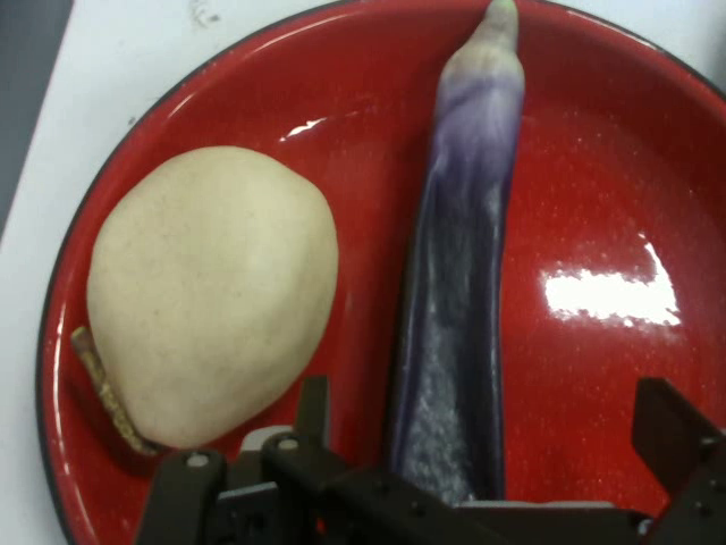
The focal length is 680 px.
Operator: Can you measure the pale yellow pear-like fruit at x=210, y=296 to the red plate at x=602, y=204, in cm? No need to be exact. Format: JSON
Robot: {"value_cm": 15}
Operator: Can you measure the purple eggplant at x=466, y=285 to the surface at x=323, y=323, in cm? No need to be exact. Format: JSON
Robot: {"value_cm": 5}
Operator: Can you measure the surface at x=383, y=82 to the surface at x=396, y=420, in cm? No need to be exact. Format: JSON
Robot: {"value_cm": 14}
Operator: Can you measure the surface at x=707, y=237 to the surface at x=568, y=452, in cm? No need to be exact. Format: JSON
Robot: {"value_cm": 9}
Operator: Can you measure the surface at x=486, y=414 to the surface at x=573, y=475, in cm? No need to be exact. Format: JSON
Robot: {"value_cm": 5}
